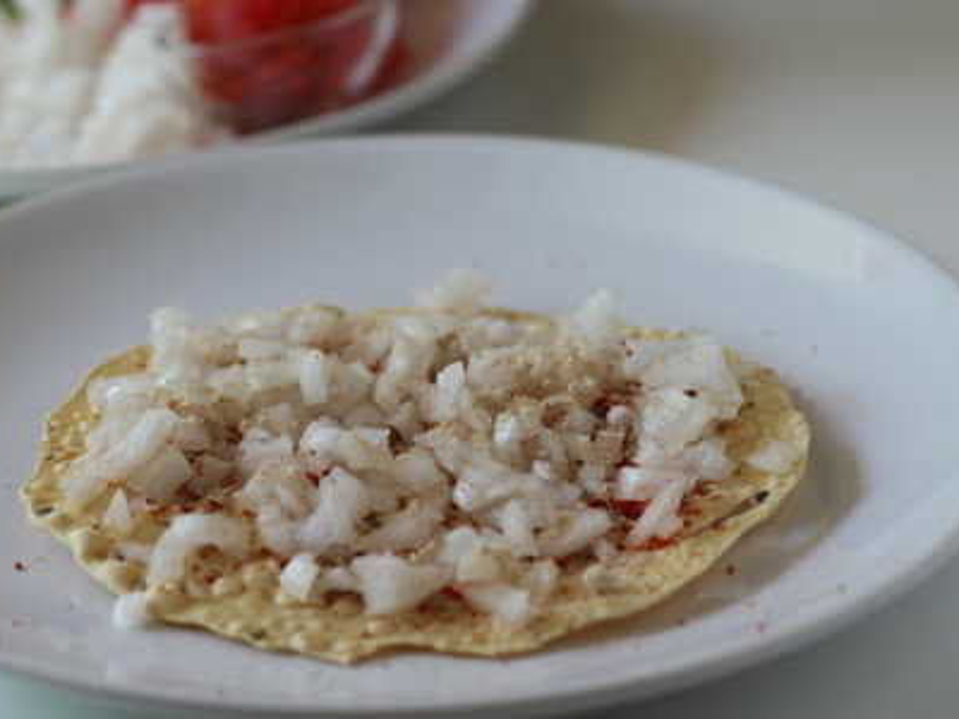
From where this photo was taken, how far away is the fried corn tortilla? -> approx. 22.4 inches
